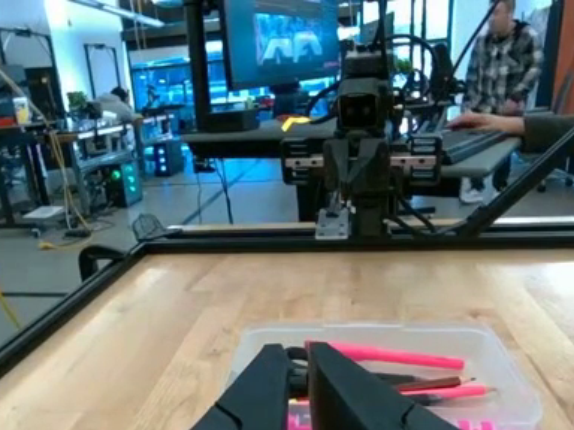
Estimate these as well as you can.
The pink pen located at (378, 353): how far in front of the fingers, along the direction the hand points? Round it. -> 11 in
Left of the end effector or right of it, where's the pink pen located at (378, 353)? -> Right
